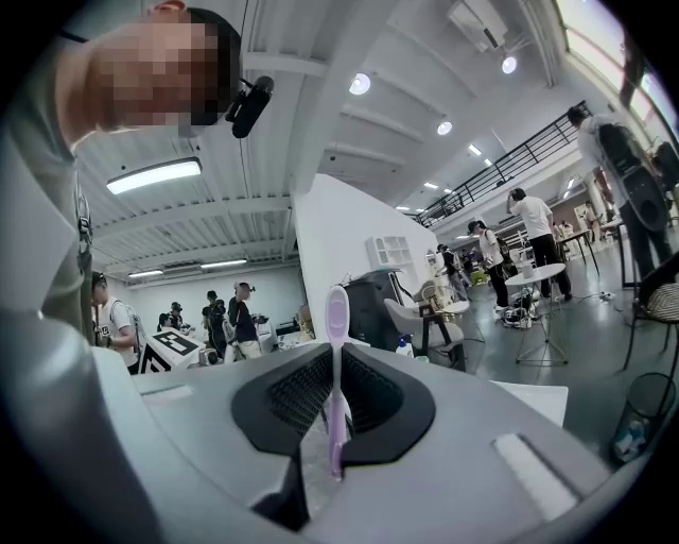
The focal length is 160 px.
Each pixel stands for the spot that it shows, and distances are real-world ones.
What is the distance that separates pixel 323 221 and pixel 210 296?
2.60 meters

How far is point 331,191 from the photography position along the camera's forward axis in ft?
10.33

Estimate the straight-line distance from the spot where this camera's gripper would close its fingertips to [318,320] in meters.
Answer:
1.70

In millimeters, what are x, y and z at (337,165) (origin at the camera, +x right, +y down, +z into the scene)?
(-136, -3747, 5316)

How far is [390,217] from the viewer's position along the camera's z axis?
3.60 m

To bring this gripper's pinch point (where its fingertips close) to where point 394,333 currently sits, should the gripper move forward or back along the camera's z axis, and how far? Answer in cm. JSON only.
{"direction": "forward", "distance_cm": 132.1}

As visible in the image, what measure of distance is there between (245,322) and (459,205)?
7164 mm

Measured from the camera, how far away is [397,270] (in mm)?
1733

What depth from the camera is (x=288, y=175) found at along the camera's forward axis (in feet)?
6.32

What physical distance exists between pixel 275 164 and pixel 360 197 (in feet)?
7.10

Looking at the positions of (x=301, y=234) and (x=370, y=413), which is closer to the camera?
(x=370, y=413)

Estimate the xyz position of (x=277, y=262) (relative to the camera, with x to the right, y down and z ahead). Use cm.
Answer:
(-190.2, -12.9, 456.5)

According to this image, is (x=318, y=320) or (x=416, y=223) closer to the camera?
(x=318, y=320)

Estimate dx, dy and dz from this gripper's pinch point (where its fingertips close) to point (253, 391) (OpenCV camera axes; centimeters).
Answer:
(-3.0, -0.1, -5.4)

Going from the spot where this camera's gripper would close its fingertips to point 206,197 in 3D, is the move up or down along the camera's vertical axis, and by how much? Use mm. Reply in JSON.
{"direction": "up", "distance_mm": 1035}

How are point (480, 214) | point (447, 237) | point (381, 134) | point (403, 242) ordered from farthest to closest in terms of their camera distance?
point (447, 237), point (381, 134), point (480, 214), point (403, 242)

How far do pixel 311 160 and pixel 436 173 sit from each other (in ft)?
19.89

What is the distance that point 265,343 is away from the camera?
3.93 m

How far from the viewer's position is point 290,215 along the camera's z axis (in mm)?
2511

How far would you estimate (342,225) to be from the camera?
300.2 cm

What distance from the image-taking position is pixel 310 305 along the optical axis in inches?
68.56

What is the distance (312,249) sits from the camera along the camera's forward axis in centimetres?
187.5

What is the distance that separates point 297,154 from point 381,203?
8.554ft

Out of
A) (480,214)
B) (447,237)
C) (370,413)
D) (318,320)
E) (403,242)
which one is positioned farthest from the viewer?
(447,237)

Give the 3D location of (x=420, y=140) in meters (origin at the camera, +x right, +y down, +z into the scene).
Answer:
(2.993, -4.792, 4.785)

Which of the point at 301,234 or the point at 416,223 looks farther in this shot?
the point at 416,223

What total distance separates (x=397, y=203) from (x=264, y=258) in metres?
6.10
